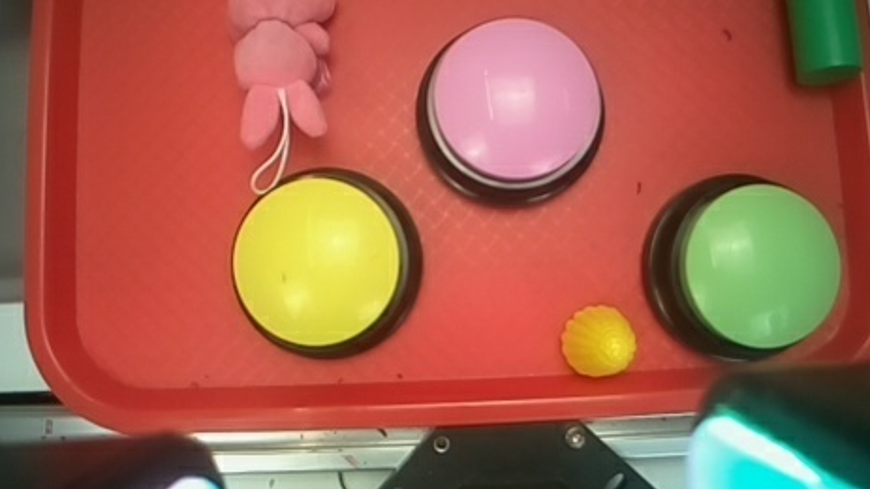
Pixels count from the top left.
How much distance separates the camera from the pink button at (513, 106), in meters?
Looks like 0.264 m.
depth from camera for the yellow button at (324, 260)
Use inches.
About 10.0 in from the camera.
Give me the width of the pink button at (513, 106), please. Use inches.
3.0 in or so.
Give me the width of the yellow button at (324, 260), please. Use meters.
Probably around 0.071 m.
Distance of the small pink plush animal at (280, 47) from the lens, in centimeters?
It's about 25.9 cm away.
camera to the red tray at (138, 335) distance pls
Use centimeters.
The camera is 28.3 cm from the red tray at (138, 335).
